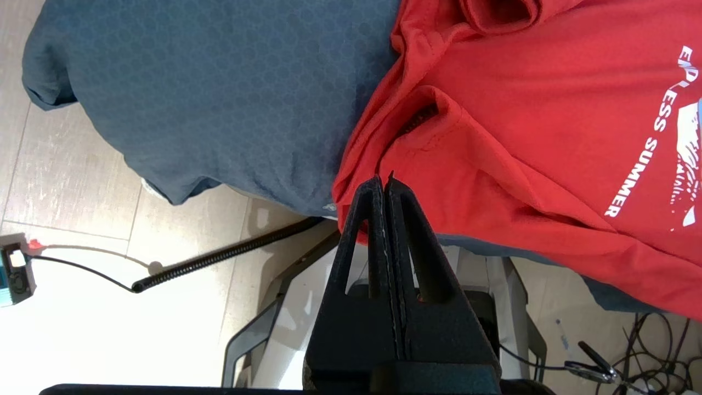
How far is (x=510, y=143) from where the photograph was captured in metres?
0.229

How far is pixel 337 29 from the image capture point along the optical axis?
188 mm

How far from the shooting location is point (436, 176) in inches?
9.22

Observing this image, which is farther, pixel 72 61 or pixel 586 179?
pixel 586 179

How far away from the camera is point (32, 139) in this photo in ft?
2.101

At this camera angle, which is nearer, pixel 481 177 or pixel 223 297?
pixel 481 177

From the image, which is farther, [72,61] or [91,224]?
[91,224]

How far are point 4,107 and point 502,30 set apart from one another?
82.2 cm

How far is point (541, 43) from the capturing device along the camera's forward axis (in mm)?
217

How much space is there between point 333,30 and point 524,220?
17.9cm

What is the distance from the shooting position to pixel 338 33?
18.8 centimetres

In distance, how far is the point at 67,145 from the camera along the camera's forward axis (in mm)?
658

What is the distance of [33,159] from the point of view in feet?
2.119

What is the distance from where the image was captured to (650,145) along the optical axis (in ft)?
0.831

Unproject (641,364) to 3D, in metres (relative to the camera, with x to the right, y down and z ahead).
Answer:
(0.907, 0.499, 1.099)

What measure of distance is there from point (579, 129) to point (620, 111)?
0.032 metres

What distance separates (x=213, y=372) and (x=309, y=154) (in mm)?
743

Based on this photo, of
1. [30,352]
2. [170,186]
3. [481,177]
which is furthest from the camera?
[30,352]

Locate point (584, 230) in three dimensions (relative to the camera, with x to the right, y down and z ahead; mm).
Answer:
(170, 19, 257)

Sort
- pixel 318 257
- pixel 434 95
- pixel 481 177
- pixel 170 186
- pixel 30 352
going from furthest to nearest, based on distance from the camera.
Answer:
pixel 30 352 > pixel 318 257 > pixel 170 186 > pixel 481 177 > pixel 434 95

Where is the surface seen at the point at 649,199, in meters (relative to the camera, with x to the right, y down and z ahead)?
(0.228, -0.004, 0.269)

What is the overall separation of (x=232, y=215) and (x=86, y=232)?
0.272m

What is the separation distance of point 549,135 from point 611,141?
5.2 centimetres
